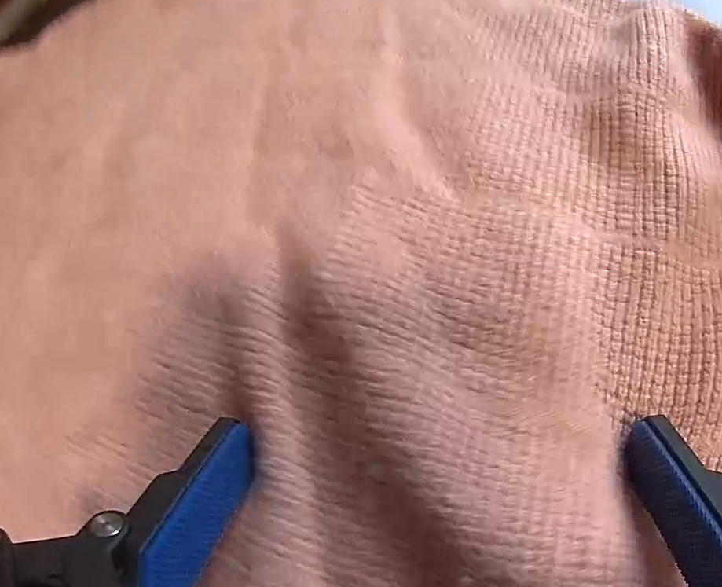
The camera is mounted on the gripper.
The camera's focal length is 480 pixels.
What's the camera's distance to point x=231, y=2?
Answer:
~0.212 meters.
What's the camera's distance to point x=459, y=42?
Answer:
~0.156 meters.
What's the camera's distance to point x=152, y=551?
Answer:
~0.068 meters.
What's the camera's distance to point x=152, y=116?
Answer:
~0.176 meters.
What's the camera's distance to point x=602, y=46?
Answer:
~0.141 meters.
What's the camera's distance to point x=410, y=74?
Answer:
~0.151 meters.
